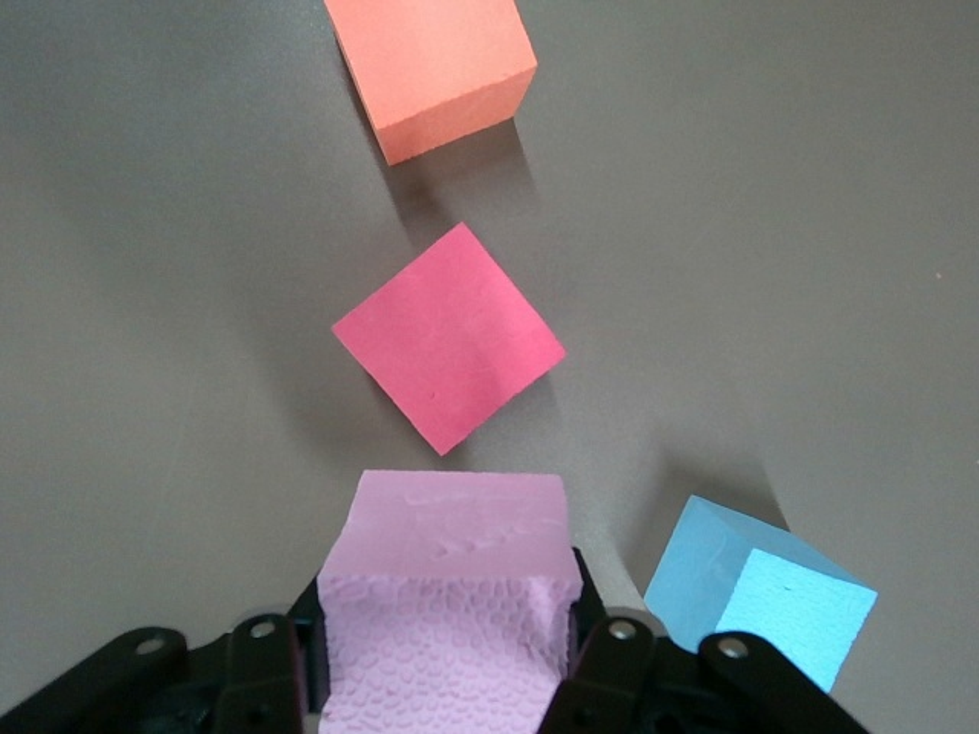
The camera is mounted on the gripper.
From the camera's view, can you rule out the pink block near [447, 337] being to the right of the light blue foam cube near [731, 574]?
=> yes
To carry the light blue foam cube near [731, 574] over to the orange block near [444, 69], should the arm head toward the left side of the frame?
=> yes
